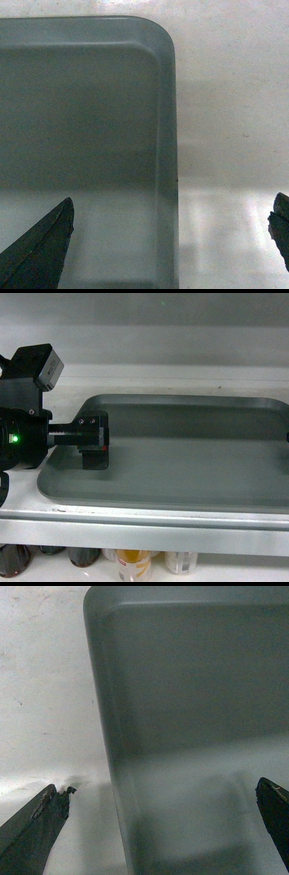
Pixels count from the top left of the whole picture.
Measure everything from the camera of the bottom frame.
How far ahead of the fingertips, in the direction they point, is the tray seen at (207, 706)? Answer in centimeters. approx. 5.2 centimeters
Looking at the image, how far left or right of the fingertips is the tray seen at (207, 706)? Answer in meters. 0.035 meters to the right
